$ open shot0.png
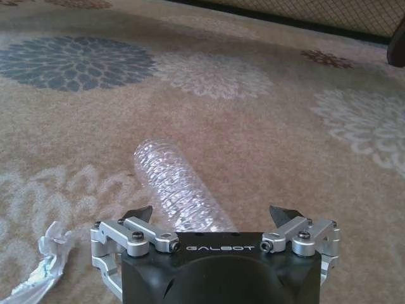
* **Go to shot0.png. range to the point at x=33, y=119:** 40.5 cm.
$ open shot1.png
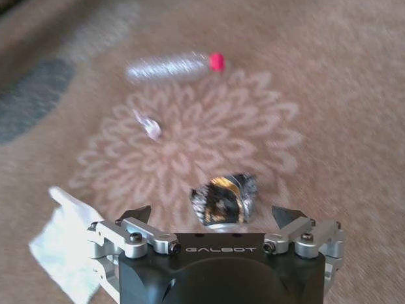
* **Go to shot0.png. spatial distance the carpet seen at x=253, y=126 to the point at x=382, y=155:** 25.3 cm.
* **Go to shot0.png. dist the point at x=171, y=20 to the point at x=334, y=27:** 96.4 cm.
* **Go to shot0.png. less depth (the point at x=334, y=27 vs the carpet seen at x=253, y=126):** The carpet seen at x=253, y=126.
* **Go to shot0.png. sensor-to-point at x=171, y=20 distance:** 111.3 cm.
